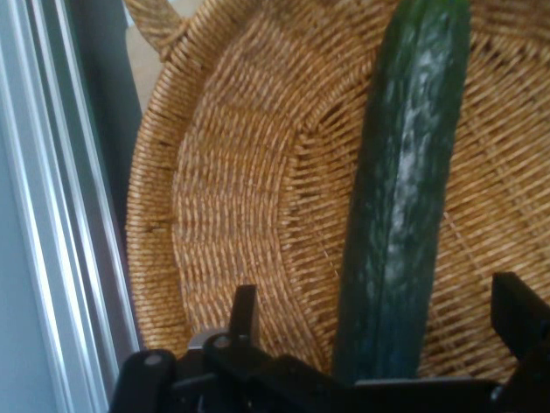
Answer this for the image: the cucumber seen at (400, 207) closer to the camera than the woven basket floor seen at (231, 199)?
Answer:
yes
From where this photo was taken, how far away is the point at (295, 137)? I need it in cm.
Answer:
25.9 centimeters
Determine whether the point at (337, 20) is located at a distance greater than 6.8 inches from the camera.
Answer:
yes
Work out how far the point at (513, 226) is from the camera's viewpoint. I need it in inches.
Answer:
9.0 inches
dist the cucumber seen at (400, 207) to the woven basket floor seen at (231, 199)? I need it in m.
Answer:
0.091 meters
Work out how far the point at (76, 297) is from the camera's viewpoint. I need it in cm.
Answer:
40.9 centimeters
